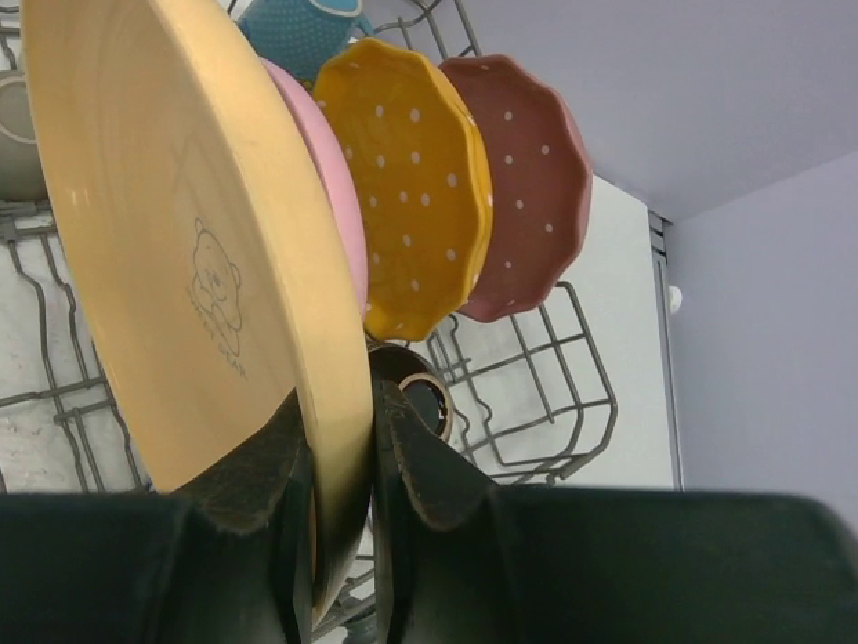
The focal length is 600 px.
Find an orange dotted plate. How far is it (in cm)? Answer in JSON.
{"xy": [412, 188], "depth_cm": 38.4}
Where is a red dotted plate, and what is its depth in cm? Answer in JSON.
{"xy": [522, 188], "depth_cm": 42.9}
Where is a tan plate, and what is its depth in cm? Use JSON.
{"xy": [191, 257], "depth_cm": 19.4}
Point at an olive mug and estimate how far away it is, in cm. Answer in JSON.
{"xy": [3, 134], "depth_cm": 32.0}
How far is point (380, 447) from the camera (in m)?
0.10
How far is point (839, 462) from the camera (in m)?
0.59
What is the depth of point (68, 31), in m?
0.18
